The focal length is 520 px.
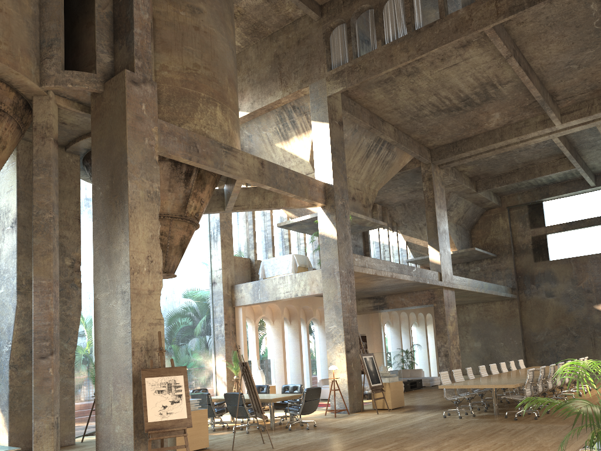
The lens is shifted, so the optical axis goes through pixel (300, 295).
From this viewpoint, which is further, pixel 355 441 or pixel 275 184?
pixel 275 184

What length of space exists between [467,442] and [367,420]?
12.4 feet

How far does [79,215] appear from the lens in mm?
11389

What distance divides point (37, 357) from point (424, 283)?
13114 mm

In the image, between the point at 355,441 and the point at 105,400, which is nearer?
the point at 105,400

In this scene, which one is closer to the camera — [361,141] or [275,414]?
[275,414]

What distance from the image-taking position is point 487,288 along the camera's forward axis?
78.9ft

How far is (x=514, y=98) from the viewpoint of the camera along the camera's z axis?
54.5 ft

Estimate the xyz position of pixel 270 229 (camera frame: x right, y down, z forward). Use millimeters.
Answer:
(-1086, -2394, 18896)

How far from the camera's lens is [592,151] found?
21740 millimetres

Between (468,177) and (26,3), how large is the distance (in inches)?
779

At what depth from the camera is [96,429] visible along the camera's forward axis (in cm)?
851

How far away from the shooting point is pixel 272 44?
629 inches

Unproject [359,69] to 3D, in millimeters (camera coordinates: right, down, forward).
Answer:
(1591, -6084, 13911)

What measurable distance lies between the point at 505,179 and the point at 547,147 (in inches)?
118

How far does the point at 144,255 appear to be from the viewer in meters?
8.41

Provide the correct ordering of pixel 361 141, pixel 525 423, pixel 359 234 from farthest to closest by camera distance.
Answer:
pixel 359 234
pixel 361 141
pixel 525 423

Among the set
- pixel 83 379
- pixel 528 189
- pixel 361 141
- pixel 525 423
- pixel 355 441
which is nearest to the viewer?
pixel 355 441

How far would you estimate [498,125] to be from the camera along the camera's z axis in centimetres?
1853

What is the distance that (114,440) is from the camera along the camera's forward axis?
8.17 meters

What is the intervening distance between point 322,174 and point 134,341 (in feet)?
27.2

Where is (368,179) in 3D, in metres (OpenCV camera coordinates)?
(2.55, -4.36, 19.40)

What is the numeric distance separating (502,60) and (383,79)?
3.28 metres
